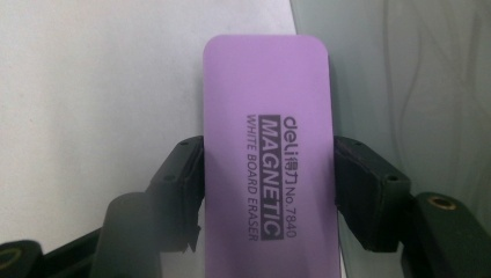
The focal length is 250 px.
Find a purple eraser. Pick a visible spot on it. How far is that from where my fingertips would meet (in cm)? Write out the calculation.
Where the fingertips would meet: at (265, 153), depth ~ 11.2 cm
Purple eraser: at (271, 218), depth ~ 8.0 cm
Forward = object depth - fingertip depth = 8.0 - 11.2 = -3.2 cm
Right of the fingertips ~ 0.0 cm
Down from the fingertips ~ 1.9 cm
Total distance = sqrt(forward**2 + right**2 + down**2) = sqrt((-3.2)**2 + 0.0**2 + 1.9**2) = 3.7 cm
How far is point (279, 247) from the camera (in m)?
0.079
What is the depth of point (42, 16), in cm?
12.1
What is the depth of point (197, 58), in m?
0.125
